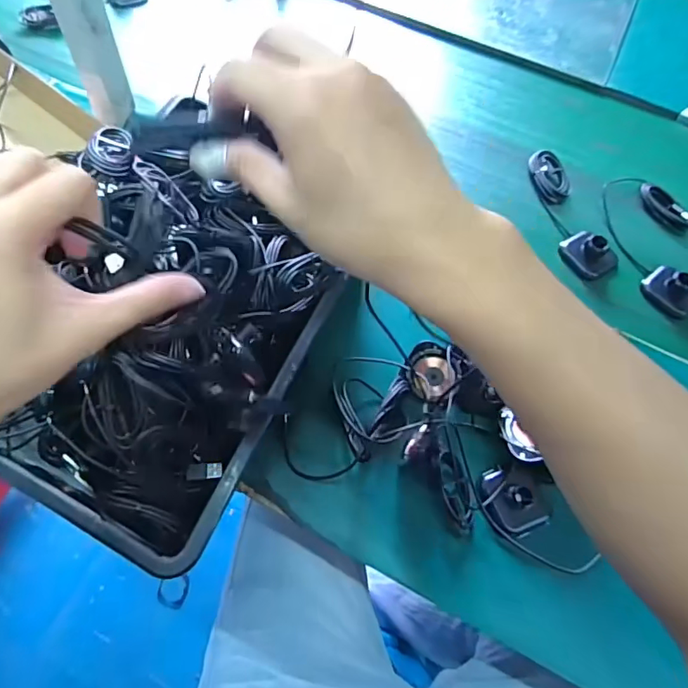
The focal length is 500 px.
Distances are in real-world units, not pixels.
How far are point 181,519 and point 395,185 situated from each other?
311 mm

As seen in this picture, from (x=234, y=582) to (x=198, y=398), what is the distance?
295 millimetres

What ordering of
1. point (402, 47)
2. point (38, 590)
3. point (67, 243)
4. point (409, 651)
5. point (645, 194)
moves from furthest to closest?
1. point (38, 590)
2. point (409, 651)
3. point (402, 47)
4. point (645, 194)
5. point (67, 243)

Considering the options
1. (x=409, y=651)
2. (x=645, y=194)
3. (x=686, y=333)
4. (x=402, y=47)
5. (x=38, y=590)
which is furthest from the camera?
(x=38, y=590)

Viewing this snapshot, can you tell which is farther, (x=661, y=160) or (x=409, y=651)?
(x=409, y=651)

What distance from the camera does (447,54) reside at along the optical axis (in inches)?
29.20

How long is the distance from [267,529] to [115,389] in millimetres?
304

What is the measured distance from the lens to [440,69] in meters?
0.73

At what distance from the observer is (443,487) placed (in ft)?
1.60

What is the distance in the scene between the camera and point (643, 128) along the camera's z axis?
28.02 inches

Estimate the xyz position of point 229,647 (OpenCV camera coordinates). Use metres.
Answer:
(-0.121, 0.309, 0.548)

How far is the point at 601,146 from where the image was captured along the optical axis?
67.7 centimetres

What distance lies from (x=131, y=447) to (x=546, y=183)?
0.59 metres

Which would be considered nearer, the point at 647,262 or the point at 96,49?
the point at 96,49

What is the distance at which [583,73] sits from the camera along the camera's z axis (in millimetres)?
751

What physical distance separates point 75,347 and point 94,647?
44.02 inches

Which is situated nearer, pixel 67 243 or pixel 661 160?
pixel 67 243

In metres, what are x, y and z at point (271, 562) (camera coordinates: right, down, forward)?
(-0.084, 0.239, 0.585)

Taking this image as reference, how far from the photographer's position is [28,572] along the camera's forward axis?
107.4cm

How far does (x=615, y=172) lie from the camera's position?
66.6 cm

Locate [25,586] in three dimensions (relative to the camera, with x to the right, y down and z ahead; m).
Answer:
(-0.674, 0.503, 1.070)

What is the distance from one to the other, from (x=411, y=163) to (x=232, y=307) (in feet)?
0.88

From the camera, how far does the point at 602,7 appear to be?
0.83m
